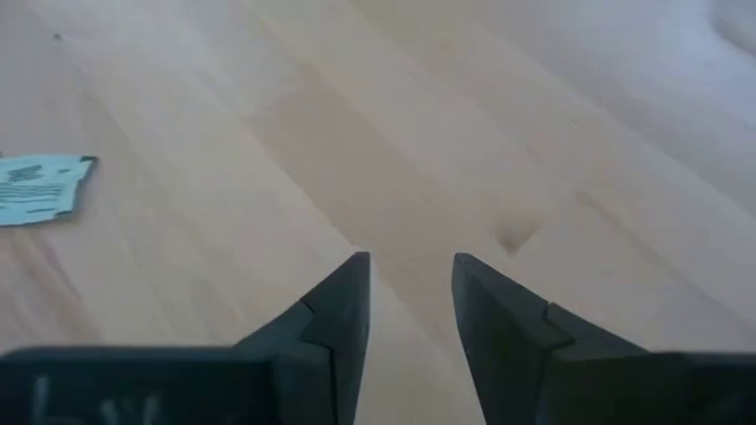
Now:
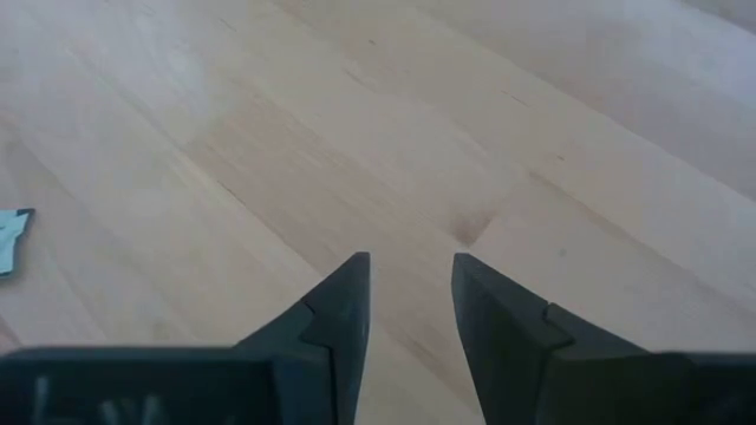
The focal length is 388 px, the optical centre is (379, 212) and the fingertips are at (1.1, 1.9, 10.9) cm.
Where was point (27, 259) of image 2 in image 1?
[86, 202]
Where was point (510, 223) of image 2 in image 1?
[555, 237]
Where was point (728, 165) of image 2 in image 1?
out of view
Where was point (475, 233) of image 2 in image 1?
[519, 241]
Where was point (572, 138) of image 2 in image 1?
[621, 165]
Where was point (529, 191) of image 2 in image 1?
[576, 210]
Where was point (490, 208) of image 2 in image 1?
[536, 220]
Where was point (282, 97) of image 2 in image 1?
[343, 88]
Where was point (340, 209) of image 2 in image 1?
[390, 203]
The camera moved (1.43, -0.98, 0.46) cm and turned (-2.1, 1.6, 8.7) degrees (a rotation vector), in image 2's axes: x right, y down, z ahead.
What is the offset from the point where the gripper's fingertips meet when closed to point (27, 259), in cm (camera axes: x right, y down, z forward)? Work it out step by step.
Same point in image 1: (86, 202)
Lens distortion: small
With the camera's turn undone = (86, 202) rotated by (2.1, -1.6, -8.7) degrees = (70, 234)
Shift in x = 70 - 27 = 43 px
Pixels from centre = 70 - 379 = -309 px
Depth = (focal length * move right - pixels from centre * move ahead) / shift = (388 * 1.43 - (-309) * 0.46) / 43 = (554.84 - (-142.14)) / 43 = 696.98 / 43 = 16.2 cm
Right of the camera ≈ -14.9 cm
Down from the camera ≈ 2.0 cm
Offset = (right, down, depth) - fingertips = (-14.9, 2.0, 16.2) - (1.1, 1.9, 10.9) = (-16.0, 0.1, 5.3) cm
Between the fingers? no
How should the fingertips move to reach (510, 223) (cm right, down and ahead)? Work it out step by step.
Same point in image 1: (555, 237)
Lens distortion: small
With the camera's turn undone = (555, 237) rotated by (2.1, -1.6, -8.7) degrees = (543, 197)
Shift in x = 543 - 510 = 33 px
Pixels from centre = 543 - 379 = 164 px
Depth = (focal length * move right - pixels from centre * move ahead) / shift = (388 * 1.43 - 164 * 0.46) / 33 = (554.84 - 75.44) / 33 = 479.4 / 33 = 14.5 cm
Right of the camera = (x - centre x) * depth / focal length = (510 - 379) * 14.5 / 388 = 4.9 cm
Down from the camera = (y - centre y) * depth / focal length = (223 - 212) * 14.5 / 388 = 0.4 cm
Offset = (right, down, depth) - fingertips = (4.9, 0.4, 14.5) - (1.1, 1.9, 10.9) = (3.8, -1.5, 3.6) cm
Between the fingers? no
